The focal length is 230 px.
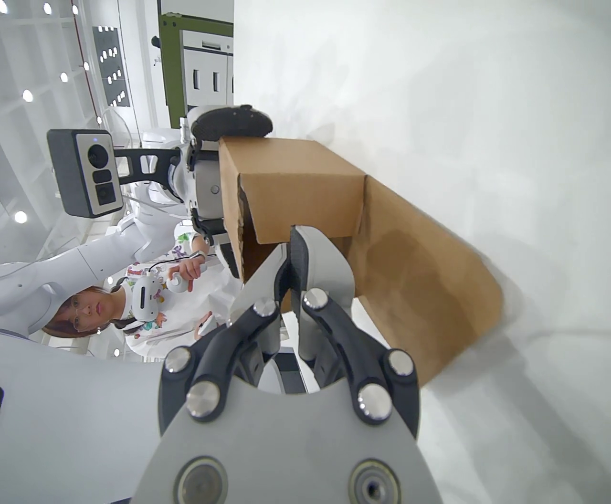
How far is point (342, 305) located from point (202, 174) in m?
0.180

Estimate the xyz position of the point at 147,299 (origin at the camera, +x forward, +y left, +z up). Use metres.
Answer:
(0.775, 0.535, -0.223)

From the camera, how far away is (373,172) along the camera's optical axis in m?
0.133

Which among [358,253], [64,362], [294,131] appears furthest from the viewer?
[64,362]

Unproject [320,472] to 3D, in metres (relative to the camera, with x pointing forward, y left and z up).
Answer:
(0.042, -0.004, -0.049)

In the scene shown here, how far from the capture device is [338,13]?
0.464ft

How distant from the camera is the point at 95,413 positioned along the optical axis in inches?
11.65

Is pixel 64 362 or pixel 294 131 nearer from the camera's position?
pixel 294 131

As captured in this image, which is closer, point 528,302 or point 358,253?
point 528,302

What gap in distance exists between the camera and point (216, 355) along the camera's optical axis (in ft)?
0.210

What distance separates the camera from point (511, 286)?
2.84 inches

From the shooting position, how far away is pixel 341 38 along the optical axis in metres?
0.143

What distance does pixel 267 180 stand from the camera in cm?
12.4

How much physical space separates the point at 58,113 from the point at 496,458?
22.717 feet

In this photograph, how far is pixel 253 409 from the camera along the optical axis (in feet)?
0.175

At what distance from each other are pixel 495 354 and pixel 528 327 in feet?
0.059

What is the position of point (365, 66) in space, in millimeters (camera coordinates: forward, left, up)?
(127, -38, 98)

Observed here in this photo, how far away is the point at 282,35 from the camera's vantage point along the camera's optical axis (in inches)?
9.09

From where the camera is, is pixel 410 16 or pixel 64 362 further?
pixel 64 362

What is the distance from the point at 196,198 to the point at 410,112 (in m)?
0.191

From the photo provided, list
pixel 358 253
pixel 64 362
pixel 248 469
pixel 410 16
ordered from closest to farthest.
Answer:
pixel 248 469 → pixel 410 16 → pixel 358 253 → pixel 64 362

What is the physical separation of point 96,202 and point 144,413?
0.361 m

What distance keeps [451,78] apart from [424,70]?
15mm
